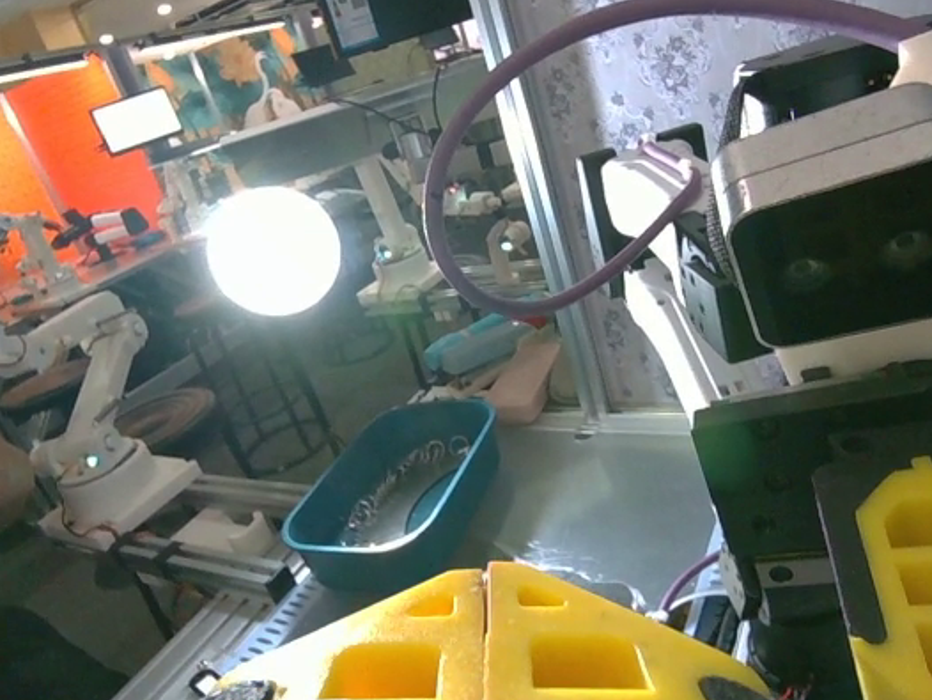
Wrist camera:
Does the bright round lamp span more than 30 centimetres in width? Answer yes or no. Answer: no
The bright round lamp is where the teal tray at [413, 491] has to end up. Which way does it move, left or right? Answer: left
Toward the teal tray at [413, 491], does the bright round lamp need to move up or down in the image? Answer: down
